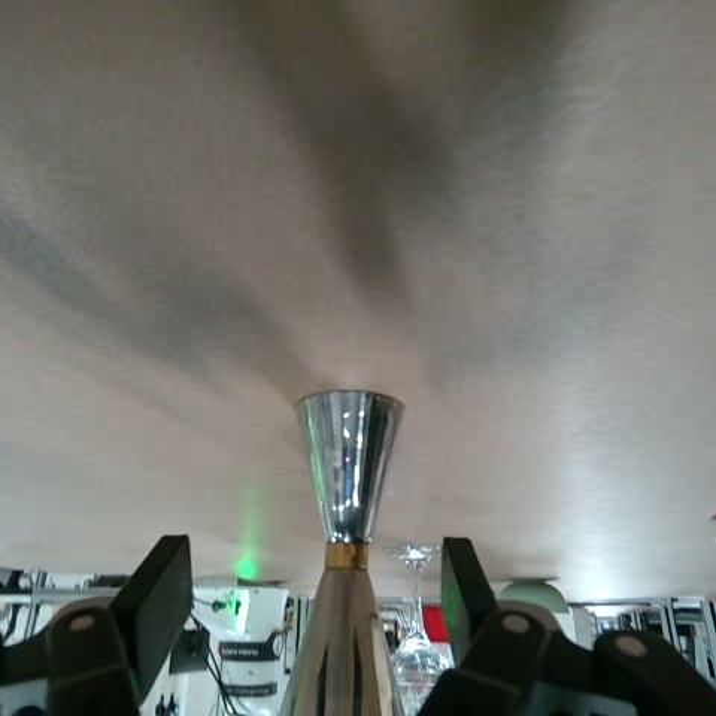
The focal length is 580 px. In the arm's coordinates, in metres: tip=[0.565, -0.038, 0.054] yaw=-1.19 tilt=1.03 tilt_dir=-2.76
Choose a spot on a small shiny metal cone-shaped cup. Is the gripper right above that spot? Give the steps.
Small shiny metal cone-shaped cup: pixel (340, 677)
Spot straight below the gripper: (318, 385)
Error right in the picture ≈ 0.006 m
Error up in the picture ≈ -0.017 m
Picture right, in the arm's axes = (cos(yaw), sin(yaw)) = (cos(-1.19), sin(-1.19)) = (0.372, -0.928)
Picture up, in the arm's axes = (-sin(yaw), cos(yaw)) = (0.928, 0.372)
Move = error right * picture right + error up * picture up = 0.006 * (0.372, -0.928) + (-0.017) * (0.928, 0.372) = (-0.014, -0.012) m
New position = tip + move = (0.565, -0.038) + (-0.014, -0.012) = (0.551, -0.050) m
Distance to move = sqrt((-0.014)^2 + (-0.012)^2) = 0.018 m
Lined up (within 0.02 m)? 0.018 < 0.02, so yes
